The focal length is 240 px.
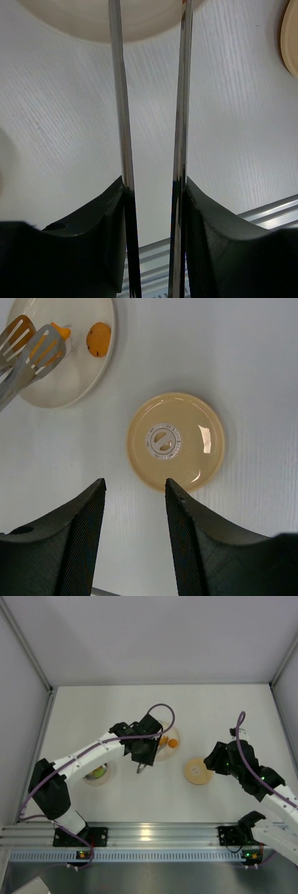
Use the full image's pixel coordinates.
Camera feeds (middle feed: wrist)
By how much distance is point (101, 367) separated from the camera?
32.2cm

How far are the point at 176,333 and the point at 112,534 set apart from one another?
0.266 m

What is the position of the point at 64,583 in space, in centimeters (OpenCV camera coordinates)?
(-2.4, 3.8, 6.6)

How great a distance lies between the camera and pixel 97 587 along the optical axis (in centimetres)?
33.7

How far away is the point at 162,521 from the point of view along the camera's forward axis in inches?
11.70

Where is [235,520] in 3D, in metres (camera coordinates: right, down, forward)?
(0.093, 0.079, 0.265)

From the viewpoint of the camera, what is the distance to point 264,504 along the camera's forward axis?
0.832 ft

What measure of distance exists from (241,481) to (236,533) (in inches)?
8.02

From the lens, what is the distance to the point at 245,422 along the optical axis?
0.848 feet

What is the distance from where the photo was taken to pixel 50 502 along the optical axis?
1.206 ft

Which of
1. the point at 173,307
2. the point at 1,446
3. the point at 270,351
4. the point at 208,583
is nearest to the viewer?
the point at 208,583

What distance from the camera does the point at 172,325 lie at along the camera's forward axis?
0.941 feet

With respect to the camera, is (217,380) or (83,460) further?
(83,460)

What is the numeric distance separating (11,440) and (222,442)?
1.114 ft

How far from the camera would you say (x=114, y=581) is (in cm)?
32.5

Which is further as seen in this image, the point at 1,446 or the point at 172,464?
the point at 1,446

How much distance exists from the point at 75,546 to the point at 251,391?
0.782 ft
